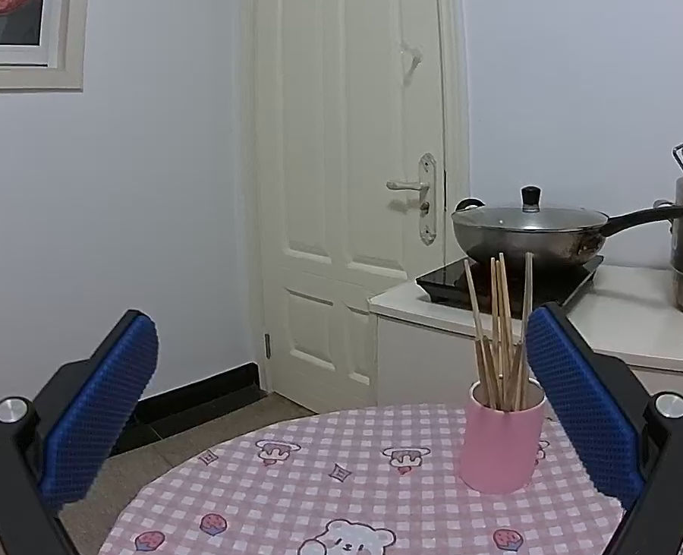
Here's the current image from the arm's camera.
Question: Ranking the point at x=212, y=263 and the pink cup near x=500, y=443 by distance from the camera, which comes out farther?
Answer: The point at x=212, y=263.

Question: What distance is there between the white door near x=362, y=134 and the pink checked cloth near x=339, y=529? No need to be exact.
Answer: About 120 cm.

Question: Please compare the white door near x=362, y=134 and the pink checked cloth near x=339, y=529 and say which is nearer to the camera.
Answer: The pink checked cloth.

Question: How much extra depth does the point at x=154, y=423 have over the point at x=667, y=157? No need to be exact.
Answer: About 88 cm.

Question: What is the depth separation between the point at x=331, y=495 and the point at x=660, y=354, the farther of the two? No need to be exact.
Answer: About 8 cm.

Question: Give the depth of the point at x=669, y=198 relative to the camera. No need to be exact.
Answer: About 85 cm.

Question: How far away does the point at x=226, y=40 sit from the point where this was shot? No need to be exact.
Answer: About 164 cm.

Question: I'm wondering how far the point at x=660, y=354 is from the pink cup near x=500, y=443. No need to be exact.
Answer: About 31 cm.

